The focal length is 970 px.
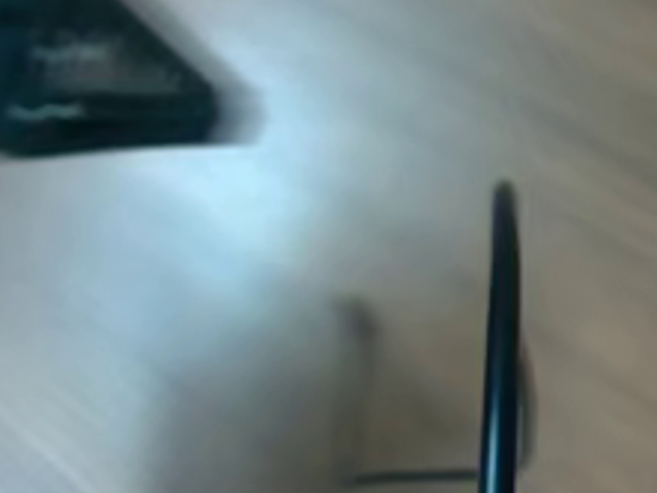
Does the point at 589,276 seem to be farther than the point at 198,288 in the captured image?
No

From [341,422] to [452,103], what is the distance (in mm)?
187

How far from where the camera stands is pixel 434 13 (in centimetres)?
56.5

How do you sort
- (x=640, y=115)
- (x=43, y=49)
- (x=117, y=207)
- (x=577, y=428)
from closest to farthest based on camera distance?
(x=43, y=49) → (x=577, y=428) → (x=640, y=115) → (x=117, y=207)

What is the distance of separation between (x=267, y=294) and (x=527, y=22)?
0.21 metres

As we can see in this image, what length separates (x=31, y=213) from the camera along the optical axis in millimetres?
577

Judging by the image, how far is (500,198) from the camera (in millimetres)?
507

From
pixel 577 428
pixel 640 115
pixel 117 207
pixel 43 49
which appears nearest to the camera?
pixel 43 49

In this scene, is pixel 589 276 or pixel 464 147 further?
pixel 464 147

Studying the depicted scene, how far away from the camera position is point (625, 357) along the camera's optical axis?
1.538 feet

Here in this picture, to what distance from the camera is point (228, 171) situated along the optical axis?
1.832ft

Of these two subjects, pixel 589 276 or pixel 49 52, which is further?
pixel 589 276

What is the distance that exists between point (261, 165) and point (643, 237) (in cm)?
21.4

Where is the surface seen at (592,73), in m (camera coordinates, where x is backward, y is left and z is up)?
(-0.528, -0.149, 0.098)

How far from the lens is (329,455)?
0.49m

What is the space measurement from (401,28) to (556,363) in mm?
218

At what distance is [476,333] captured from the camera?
49.1cm

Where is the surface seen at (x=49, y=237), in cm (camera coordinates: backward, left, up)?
(-56.9, 15.1, 0.5)

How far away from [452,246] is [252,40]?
0.18 m

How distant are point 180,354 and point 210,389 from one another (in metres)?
0.03

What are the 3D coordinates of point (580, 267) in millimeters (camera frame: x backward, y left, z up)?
(-491, -132, -11)

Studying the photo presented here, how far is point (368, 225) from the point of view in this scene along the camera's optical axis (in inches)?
20.73

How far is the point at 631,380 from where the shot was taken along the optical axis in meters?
0.47
